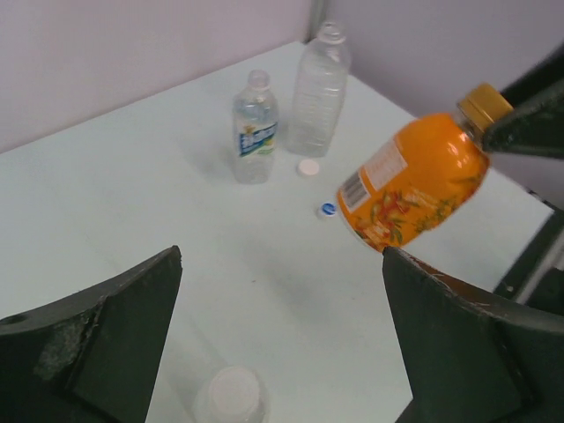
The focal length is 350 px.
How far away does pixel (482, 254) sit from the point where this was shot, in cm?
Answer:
Around 57.1 cm
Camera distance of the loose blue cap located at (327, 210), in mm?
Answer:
Around 570 mm
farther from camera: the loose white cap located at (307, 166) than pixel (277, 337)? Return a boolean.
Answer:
True
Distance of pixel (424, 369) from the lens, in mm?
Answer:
Around 106 mm
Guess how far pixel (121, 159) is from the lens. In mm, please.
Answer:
Around 603 mm
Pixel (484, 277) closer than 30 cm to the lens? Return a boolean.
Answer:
False
